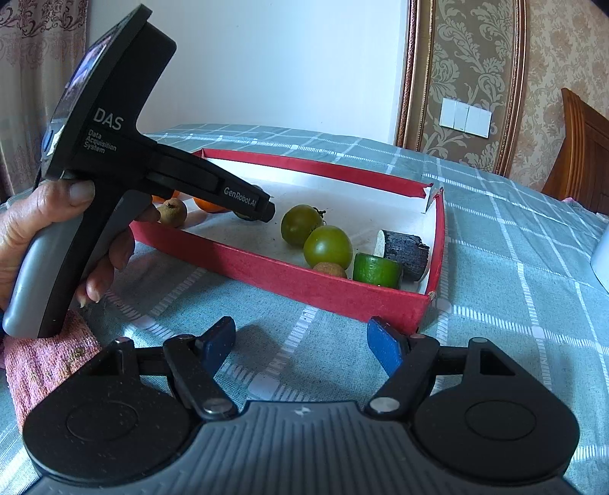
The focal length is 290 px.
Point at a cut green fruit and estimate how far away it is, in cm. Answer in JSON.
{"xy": [373, 270], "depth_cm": 16.5}
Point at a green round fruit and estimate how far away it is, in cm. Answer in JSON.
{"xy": [328, 245], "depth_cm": 19.6}
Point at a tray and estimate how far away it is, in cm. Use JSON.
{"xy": [360, 201], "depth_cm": 31.3}
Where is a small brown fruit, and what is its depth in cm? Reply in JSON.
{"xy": [174, 212], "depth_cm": 24.2}
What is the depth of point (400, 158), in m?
0.504
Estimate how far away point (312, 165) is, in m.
0.332
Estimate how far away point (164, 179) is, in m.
0.128
